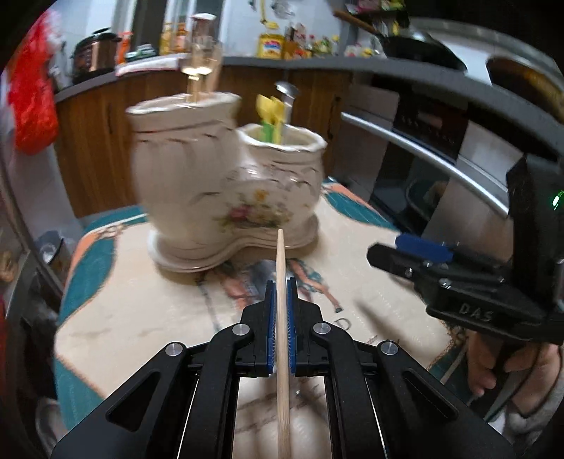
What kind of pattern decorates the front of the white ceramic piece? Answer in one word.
Floral
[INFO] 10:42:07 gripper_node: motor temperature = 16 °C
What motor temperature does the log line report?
The log line reports a motor temperature of 16 °C.
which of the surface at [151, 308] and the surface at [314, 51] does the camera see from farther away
the surface at [314, 51]
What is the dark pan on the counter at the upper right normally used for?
It is normally used for frying or cooking food on a stove.
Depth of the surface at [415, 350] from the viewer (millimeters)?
around 148 mm
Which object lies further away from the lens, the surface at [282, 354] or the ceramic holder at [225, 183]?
the ceramic holder at [225, 183]
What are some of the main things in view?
Utensil holder, wooden stick, pans, oven, bottles, red plastic bag, black gripper
